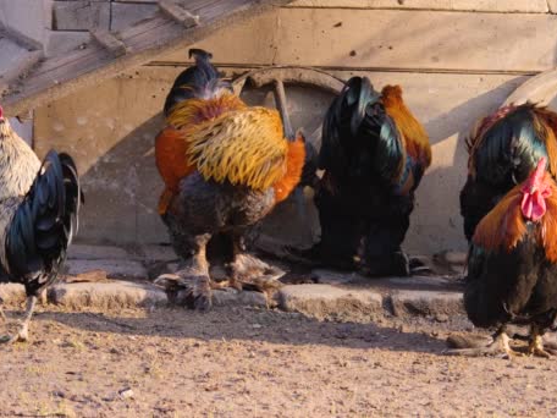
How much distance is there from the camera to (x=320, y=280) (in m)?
17.1

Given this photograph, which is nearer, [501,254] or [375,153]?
[501,254]

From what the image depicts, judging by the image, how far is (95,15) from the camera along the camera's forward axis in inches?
701

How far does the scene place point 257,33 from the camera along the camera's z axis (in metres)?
18.3

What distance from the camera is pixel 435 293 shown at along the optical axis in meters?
16.5

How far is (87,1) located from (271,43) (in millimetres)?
1424

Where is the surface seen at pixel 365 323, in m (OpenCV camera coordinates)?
(0.53, 0.70, 15.81)

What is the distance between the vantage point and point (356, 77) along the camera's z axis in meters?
16.6

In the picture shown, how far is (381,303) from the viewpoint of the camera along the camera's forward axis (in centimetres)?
1622

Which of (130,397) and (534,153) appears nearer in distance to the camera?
(130,397)

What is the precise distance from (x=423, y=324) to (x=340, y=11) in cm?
330

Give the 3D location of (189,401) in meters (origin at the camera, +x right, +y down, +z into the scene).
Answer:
(-0.41, 0.90, 12.11)

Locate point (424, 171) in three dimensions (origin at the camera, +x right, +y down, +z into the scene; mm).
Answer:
(985, -252, 17534)

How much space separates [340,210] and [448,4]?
204 cm

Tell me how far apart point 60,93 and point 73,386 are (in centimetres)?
388

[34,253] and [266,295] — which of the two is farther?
[266,295]

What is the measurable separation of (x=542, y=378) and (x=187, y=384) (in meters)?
2.03

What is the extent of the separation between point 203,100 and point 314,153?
97 cm

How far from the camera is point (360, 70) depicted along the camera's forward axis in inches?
733

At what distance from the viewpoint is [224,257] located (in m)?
17.1
